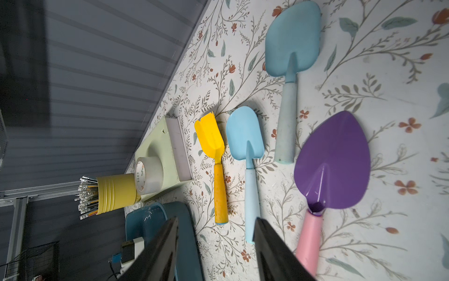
The yellow shovel at (x=206, y=127) is on the left or the right of the end effector?
=> Left.
The pale handle at (x=307, y=250) is on the left or the right of the end effector?
=> Right.
The light blue shovel at (x=244, y=135) is on the left or the right of the end effector?
=> Right.
The purple shovel at (x=332, y=168) is on the left or the right of the end effector?
=> Right.
Project the fingertip-to-yellow shovel at (x=206, y=127) vector onto the approach axis: how long is it?
=> 250 mm.
How far does the light blue shovel at (x=244, y=135) lie from the point of view of this shot?
=> 276 mm.
